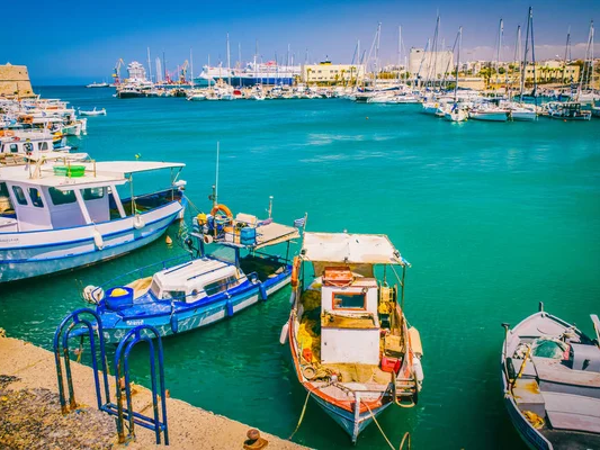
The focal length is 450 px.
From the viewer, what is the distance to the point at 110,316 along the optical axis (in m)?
14.7

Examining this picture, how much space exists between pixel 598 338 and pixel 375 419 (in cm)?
687

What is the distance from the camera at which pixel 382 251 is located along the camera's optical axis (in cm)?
1472

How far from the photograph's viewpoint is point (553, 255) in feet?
81.9

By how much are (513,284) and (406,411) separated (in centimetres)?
1134

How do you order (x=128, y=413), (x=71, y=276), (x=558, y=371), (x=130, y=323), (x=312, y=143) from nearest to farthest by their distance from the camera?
(x=128, y=413), (x=558, y=371), (x=130, y=323), (x=71, y=276), (x=312, y=143)

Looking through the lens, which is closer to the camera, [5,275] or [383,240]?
[383,240]

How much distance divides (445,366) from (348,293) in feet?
15.6

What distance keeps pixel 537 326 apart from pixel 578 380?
10.8 ft

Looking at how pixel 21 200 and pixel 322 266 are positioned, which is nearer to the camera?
pixel 322 266

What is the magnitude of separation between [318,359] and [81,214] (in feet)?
52.3

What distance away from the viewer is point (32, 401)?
8577 millimetres

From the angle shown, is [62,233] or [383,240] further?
[62,233]

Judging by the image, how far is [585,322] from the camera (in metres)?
17.9

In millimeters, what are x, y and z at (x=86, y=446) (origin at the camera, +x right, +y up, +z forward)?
(-3540, -3661, 7435)

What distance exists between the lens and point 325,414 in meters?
12.3

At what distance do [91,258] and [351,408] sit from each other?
53.5 ft

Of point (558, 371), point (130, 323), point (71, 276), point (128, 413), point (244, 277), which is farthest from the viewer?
point (71, 276)

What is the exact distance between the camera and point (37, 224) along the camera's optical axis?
71.7 ft

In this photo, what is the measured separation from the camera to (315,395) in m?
11.3

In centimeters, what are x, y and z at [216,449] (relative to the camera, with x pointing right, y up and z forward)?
(-142, -382, 768)

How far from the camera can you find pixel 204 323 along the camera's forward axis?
54.0ft

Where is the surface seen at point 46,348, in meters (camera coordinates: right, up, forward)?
(-8.81, -4.29, 15.59)
